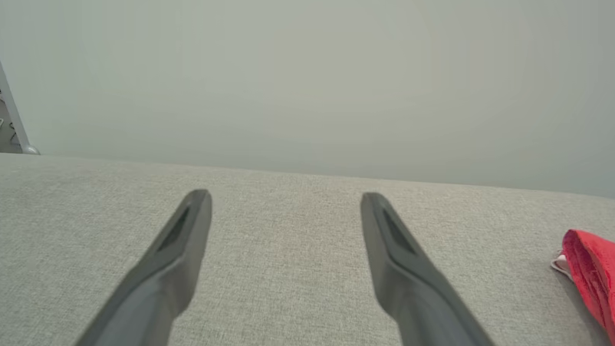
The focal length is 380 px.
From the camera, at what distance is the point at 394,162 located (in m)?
0.661

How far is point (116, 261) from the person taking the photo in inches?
11.89

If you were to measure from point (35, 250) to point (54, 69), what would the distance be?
535 millimetres

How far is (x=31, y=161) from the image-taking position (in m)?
0.484

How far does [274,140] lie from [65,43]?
0.432 metres

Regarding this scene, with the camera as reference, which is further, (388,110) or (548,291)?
(388,110)

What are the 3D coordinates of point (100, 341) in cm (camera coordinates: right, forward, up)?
(-3.6, 6.3, -3.0)

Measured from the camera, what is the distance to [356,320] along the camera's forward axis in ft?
0.871

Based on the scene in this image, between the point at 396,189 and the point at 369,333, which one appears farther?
the point at 396,189

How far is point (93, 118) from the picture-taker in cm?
73.0

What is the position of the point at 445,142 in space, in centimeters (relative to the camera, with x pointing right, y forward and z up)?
(21.9, 62.9, 4.9)

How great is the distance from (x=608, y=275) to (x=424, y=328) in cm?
26.7

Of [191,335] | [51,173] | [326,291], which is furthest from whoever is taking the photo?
[51,173]

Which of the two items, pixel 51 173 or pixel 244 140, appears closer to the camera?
pixel 51 173

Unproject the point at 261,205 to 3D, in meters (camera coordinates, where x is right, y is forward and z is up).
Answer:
(-0.049, 0.393, -0.035)

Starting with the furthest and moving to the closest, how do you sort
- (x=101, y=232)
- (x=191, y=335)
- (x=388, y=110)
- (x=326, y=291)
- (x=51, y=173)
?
(x=388, y=110) → (x=51, y=173) → (x=101, y=232) → (x=326, y=291) → (x=191, y=335)

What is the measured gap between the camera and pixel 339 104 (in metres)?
0.626

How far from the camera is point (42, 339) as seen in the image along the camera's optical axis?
0.235m

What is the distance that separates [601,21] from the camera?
0.512m

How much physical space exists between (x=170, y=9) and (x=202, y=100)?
15.8cm

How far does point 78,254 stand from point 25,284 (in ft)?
0.145

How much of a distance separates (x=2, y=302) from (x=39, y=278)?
0.029 metres

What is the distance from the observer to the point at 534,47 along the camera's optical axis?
54.1cm
